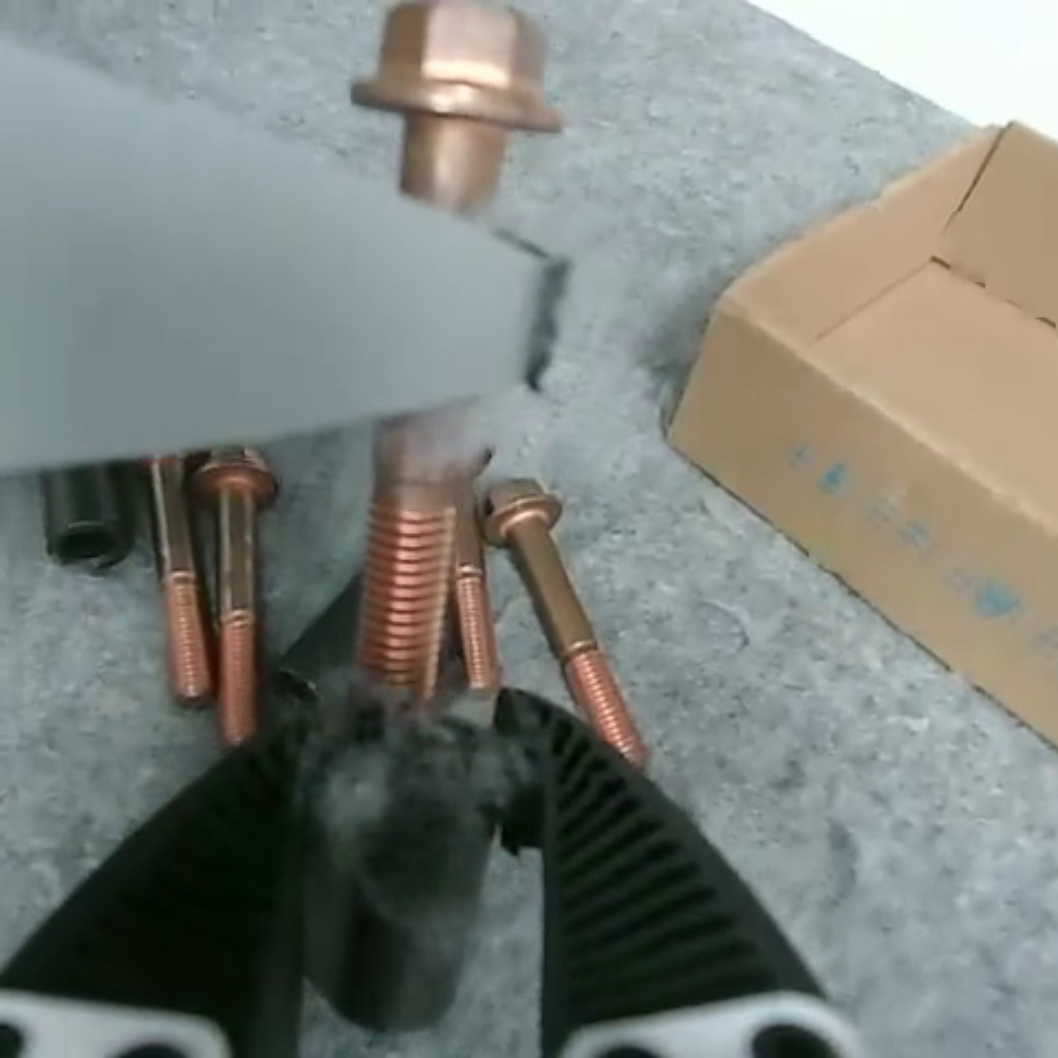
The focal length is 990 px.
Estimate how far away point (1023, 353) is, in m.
0.32
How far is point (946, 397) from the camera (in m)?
0.30
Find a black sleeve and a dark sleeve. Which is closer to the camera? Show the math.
Black sleeve: at (84, 516), depth ≈ 22.4 cm
Dark sleeve: at (389, 893), depth ≈ 10.7 cm
Compare the depths: 10.7 < 22.4
Closer: dark sleeve
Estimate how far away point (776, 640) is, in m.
0.24
